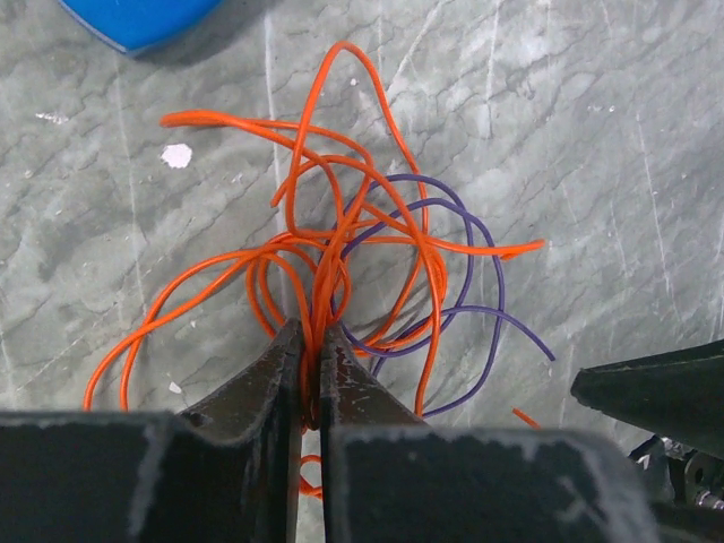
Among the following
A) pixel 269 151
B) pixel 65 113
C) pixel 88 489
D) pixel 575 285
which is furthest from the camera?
pixel 575 285

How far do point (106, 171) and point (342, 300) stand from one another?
0.079m

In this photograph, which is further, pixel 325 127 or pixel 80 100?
pixel 325 127

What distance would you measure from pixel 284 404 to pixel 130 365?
0.071 m

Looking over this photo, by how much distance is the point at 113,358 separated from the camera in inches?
5.29

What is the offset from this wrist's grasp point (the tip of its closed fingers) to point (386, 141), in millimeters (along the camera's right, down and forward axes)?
(22, -59, 6)

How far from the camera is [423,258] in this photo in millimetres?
160

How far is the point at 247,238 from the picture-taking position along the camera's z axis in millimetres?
143

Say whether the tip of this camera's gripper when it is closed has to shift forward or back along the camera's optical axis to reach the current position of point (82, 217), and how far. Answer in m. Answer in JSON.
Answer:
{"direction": "back", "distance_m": 0.026}

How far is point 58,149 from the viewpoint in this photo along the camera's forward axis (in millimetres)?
116

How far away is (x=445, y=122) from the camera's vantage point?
16.1 centimetres

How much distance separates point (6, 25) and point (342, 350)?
0.352ft

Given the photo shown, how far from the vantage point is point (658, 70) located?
0.197 meters

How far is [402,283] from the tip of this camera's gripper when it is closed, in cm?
3.8

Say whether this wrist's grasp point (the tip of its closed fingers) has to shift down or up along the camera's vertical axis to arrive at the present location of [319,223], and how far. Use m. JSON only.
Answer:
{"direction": "up", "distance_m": 0.033}

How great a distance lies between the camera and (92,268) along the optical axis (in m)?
0.126

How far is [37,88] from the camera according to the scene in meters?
0.111

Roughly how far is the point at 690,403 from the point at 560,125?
0.103 m

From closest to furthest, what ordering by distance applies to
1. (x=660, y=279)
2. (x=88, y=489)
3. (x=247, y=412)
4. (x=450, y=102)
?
(x=88, y=489)
(x=247, y=412)
(x=450, y=102)
(x=660, y=279)

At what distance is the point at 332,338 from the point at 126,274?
0.059 metres

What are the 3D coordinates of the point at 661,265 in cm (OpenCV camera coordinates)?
(13.6, -0.3, 22.8)

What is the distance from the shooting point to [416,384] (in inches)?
7.27

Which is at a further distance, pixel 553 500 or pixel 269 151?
pixel 269 151

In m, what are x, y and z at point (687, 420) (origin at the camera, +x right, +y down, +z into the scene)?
(0.104, 0.048, 0.161)

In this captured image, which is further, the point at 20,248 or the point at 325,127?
the point at 325,127

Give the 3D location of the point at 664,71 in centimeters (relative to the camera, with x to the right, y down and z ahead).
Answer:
(11.9, -7.9, 19.8)

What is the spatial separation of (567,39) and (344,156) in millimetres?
96
